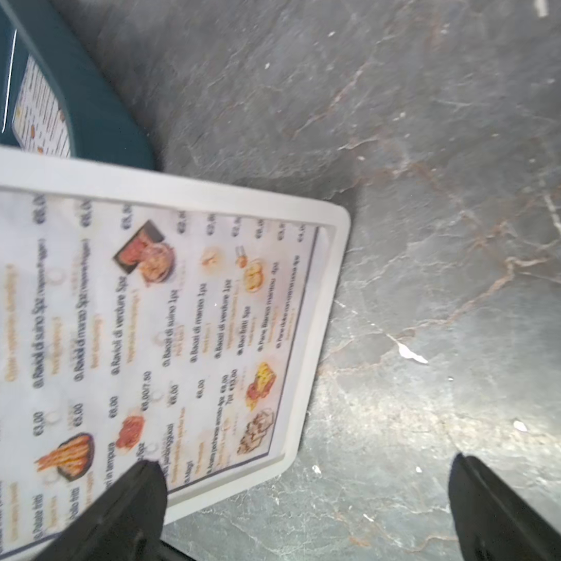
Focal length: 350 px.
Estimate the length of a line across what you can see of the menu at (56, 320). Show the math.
Actual size ≈ 13.4 cm
Opposite edges: (34, 543), (69, 197)
Size in the image = sqrt((69 - 34)^2 + (543 - 197)^2) = 348 px
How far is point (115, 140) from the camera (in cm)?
25.2
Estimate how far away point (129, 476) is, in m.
0.085
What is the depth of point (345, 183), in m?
0.195
